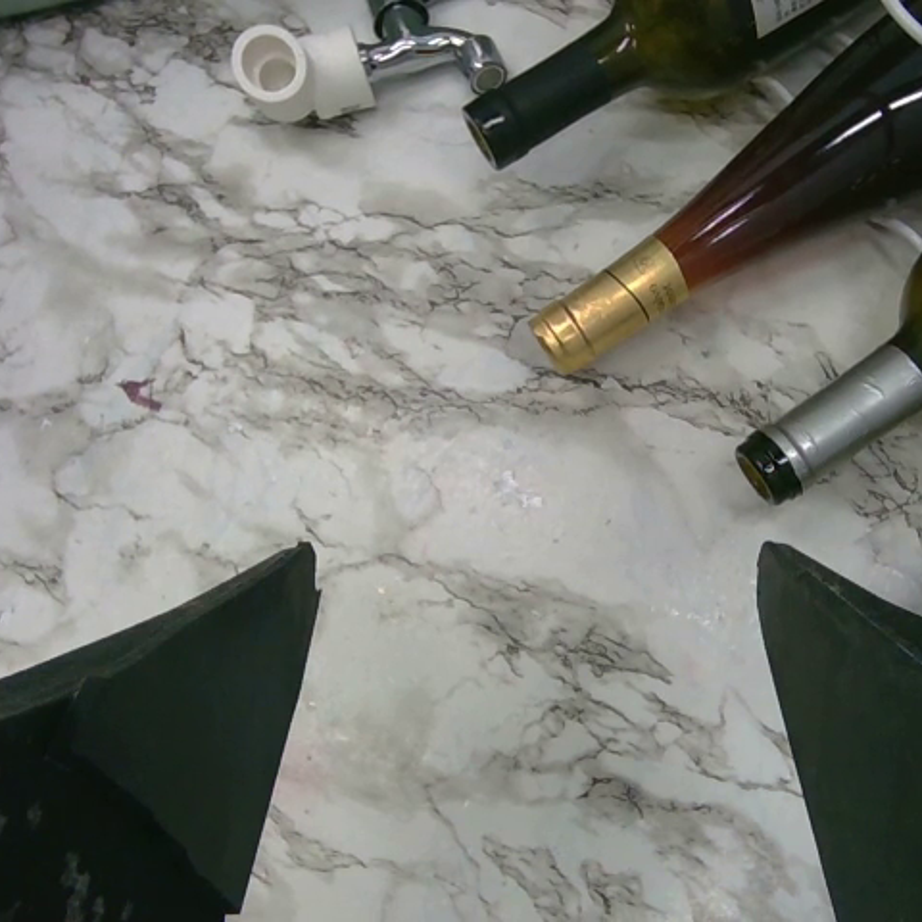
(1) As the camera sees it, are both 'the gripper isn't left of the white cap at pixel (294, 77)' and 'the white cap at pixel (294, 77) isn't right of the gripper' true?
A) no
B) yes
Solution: B) yes
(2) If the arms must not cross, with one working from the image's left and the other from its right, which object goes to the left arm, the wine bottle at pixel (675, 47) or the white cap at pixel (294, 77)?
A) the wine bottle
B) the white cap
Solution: B) the white cap
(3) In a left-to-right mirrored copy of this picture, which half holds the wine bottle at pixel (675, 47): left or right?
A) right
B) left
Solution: B) left
